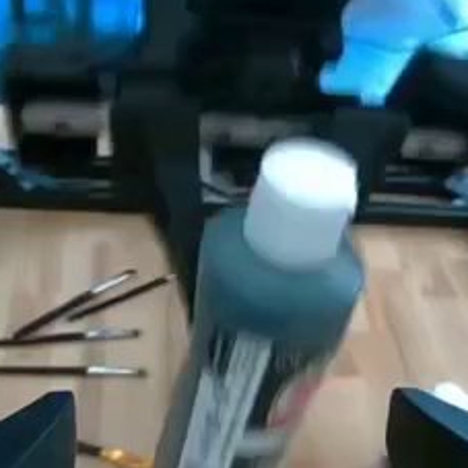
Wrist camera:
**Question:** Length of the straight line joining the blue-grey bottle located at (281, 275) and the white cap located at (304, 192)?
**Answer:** 2.3 cm

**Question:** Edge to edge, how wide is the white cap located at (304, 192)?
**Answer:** 2.5 cm

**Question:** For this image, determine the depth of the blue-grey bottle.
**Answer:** 17.8 cm

